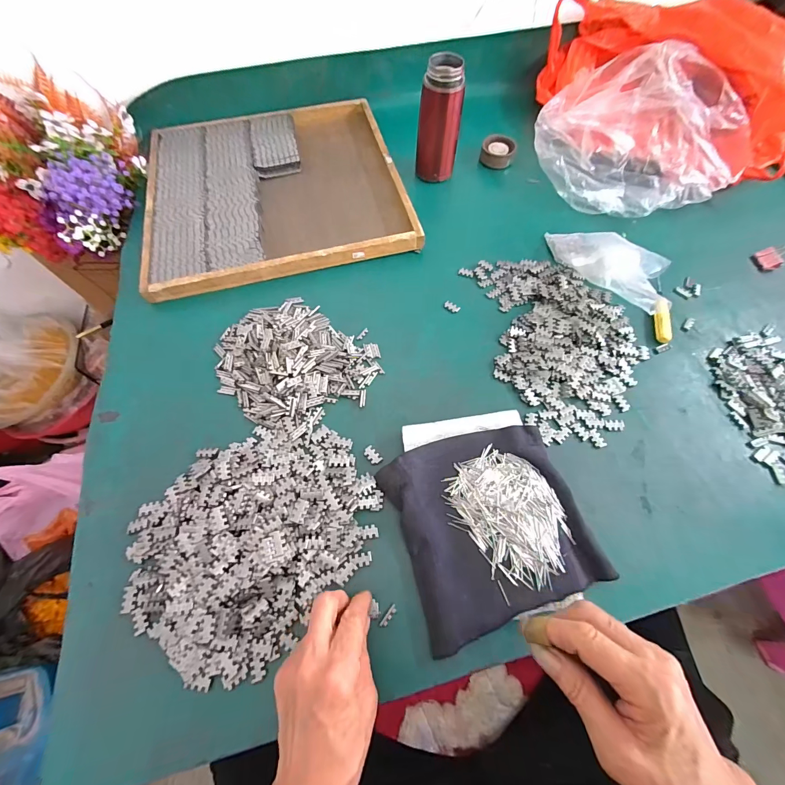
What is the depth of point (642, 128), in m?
0.51
